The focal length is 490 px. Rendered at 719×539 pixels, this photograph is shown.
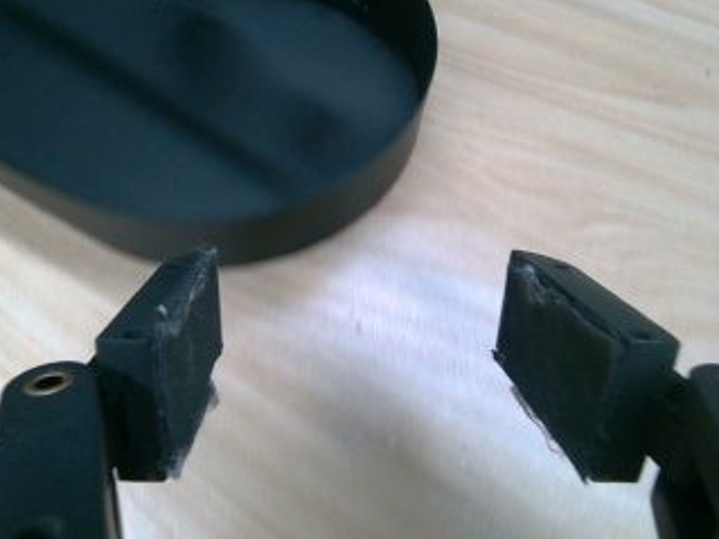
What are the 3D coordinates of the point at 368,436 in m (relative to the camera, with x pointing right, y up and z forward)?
(0.002, -0.046, 0.137)

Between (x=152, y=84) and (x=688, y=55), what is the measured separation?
0.737 ft

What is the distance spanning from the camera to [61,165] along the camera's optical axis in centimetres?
16.7

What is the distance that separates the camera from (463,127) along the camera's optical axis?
7.51 inches

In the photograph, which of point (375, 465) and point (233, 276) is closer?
point (375, 465)

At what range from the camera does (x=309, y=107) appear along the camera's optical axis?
187 mm

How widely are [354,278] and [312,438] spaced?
5.1cm

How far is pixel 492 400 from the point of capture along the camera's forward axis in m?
0.145

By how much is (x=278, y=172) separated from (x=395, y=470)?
104mm

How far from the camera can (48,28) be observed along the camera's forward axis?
197mm

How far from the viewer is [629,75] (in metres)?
0.211

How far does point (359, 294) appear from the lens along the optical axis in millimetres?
156

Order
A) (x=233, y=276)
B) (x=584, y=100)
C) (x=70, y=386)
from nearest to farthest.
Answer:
(x=70, y=386) < (x=233, y=276) < (x=584, y=100)

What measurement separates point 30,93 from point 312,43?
0.373 ft

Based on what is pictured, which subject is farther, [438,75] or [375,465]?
[438,75]

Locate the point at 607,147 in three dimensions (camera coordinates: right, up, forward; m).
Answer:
(0.093, 0.046, 0.191)

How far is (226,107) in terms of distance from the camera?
0.603 feet

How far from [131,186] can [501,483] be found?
149mm

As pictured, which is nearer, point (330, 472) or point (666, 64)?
point (330, 472)

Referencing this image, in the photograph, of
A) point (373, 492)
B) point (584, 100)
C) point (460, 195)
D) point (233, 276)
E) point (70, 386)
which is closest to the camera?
point (70, 386)

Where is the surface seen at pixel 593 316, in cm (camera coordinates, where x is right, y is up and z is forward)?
(3.5, -0.7, 7.7)

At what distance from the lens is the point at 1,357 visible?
13.8 centimetres

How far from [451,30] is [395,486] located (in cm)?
18.5
